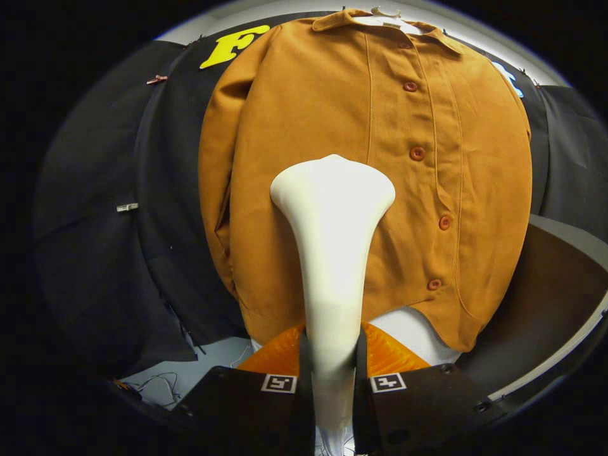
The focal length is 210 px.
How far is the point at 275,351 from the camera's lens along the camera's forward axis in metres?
0.096

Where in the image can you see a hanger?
(390, 19)

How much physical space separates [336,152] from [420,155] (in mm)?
80

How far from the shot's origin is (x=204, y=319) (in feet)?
3.004

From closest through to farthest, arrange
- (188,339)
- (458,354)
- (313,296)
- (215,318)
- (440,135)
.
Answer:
(313,296)
(440,135)
(458,354)
(215,318)
(188,339)

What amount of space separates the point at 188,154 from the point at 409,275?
0.744 m

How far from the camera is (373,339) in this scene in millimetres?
104

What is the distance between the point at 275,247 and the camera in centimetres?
20.3

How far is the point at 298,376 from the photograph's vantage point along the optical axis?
0.070 metres

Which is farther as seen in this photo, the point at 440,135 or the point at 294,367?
the point at 440,135

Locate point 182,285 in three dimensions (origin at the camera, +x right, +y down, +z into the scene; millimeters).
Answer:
(-588, 294, 823)

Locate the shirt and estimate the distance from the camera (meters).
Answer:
[317,113], 0.172 meters

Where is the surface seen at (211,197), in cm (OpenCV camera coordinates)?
(-10.7, -4.0, 21.8)

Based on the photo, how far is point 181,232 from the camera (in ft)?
2.317

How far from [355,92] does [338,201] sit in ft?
0.471

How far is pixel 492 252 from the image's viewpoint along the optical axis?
0.513 feet

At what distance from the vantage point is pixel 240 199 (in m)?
0.195

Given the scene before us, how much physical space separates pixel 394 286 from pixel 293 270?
0.107 m

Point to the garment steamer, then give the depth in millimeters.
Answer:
(331, 254), 121 millimeters

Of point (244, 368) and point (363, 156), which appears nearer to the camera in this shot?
point (244, 368)
